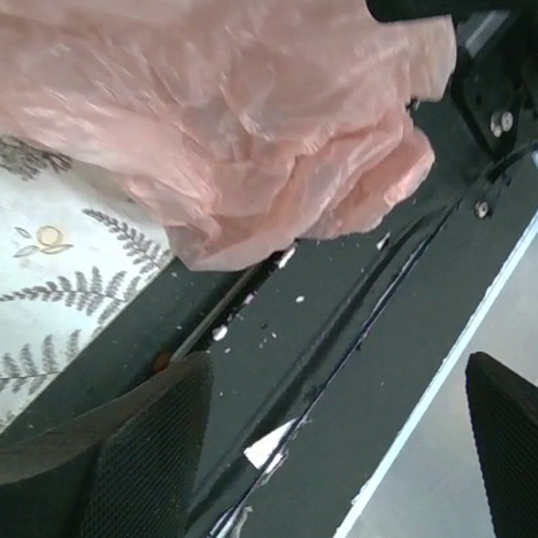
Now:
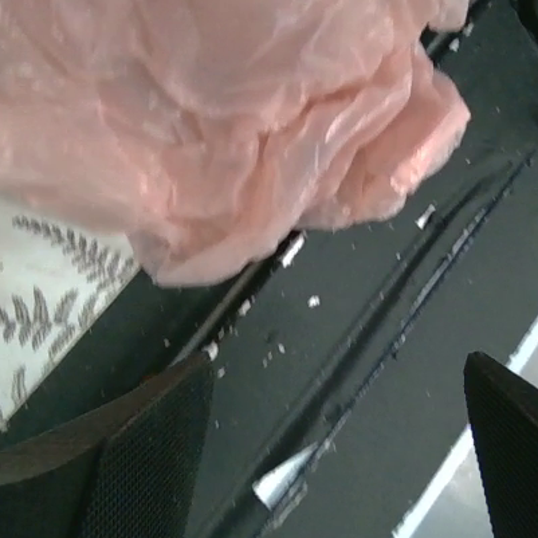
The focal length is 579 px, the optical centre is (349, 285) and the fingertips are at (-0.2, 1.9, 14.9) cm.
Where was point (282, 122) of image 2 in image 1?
[316, 149]
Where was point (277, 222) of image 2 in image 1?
[301, 221]
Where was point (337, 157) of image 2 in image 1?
[350, 177]
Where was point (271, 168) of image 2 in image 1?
[300, 181]
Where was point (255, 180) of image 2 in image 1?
[286, 190]
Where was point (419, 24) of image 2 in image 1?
[410, 94]
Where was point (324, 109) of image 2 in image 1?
[342, 143]
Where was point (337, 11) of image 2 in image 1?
[371, 78]
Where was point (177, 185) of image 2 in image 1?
[222, 192]
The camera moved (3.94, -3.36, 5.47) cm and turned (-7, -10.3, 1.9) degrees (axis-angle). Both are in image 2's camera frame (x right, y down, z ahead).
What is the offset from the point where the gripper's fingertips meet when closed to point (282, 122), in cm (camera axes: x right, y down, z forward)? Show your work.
In image 1: (316, 149)
Lens distortion: small
Corrected for the turn = (316, 149) rotated by (7, 10.3, -1.9) degrees = (415, 70)
Shift in x = 415 - 282 = 133 px
Pixels from centre = 415 - 349 = 66 px
Depth = (focal length * move right - pixels from centre * move ahead) / shift = (579 * 3.94 - 66 * 5.47) / 133 = (2281.26 - 361.02) / 133 = 1920.24 / 133 = 14.4 cm
Right of the camera = (x - centre x) * depth / focal length = (282 - 349) * 14.4 / 579 = -1.7 cm
Down from the camera = (y - centre y) * depth / focal length = (122 - 285) * 14.4 / 579 = -4.1 cm
From the fingertips = (right, down, depth) - fingertips = (-1.7, -4.1, 14.4) - (-0.2, 1.9, 14.9) = (-1.5, -6.0, -0.5) cm
Between the fingers? no
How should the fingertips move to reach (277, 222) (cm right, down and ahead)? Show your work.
In image 1: (301, 221)
Lens distortion: small
Corrected for the turn = (301, 221) rotated by (7, 10.3, -1.9) degrees = (402, 148)
Shift in x = 402 - 277 = 125 px
Pixels from centre = 402 - 349 = 53 px
Depth = (focal length * move right - pixels from centre * move ahead) / shift = (579 * 3.94 - 53 * 5.47) / 125 = (2281.26 - 289.91) / 125 = 1991.35 / 125 = 15.9 cm
Right of the camera = (x - centre x) * depth / focal length = (277 - 349) * 15.9 / 579 = -2.0 cm
Down from the camera = (y - centre y) * depth / focal length = (222 - 285) * 15.9 / 579 = -1.7 cm
From the fingertips = (right, down, depth) - fingertips = (-2.0, -1.7, 15.9) - (-0.2, 1.9, 14.9) = (-1.8, -3.6, 1.0) cm
Between the fingers? no
